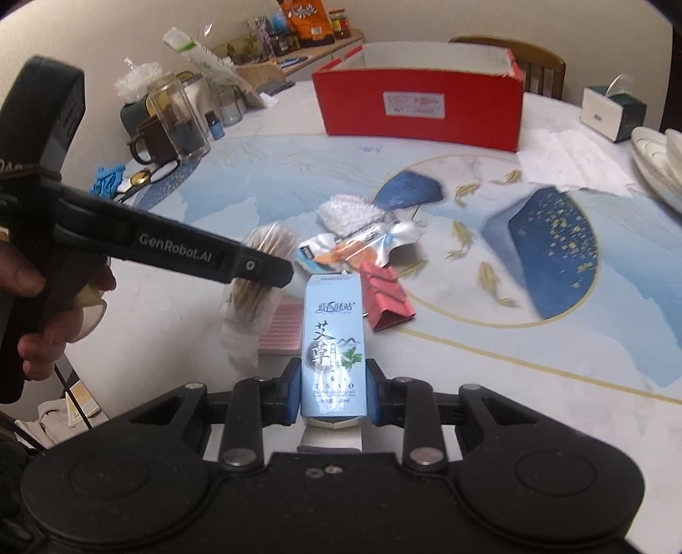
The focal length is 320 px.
Tell me the distance from the viewpoint to pixel (204, 145). Measure in millimeters. No need to be exact. Reply in plain English. Answer: It's about 520 millimeters away.
What is the distance between the camera and pixel (608, 274)? Measure in millimeters. No need to be exact. Reply in plain English. Answer: About 215 millimeters from the camera.
Camera distance of pixel (357, 171)? Measure in millimeters. No need to be exact. Reply in plain English. Answer: It's about 374 millimeters away.
Quick one: pixel (291, 238) nearer the lens than pixel (366, 404)? Write 1 for yes and 0 for no. Answer: 0
Tell me how far into the scene pixel (376, 109) sits, measured from the camera. Measure in millimeters. No need to be exact. Reply in plain English. Answer: Close to 378 millimeters.
depth of pixel (449, 348)
Measure in millimeters. No need to be exact. Reply in plain English. Answer: The camera is 216 millimeters from pixel (449, 348).
I need the actual distance from pixel (376, 109) to pixel (366, 404), not the on-screen one. Measure in millimeters. No need to be exact. Reply in plain English. Answer: Best guess: 391 millimeters.
distance pixel (357, 171) and pixel (449, 348)
Measure in millimeters. No need to be exact. Reply in plain English. Answer: About 253 millimeters apart.
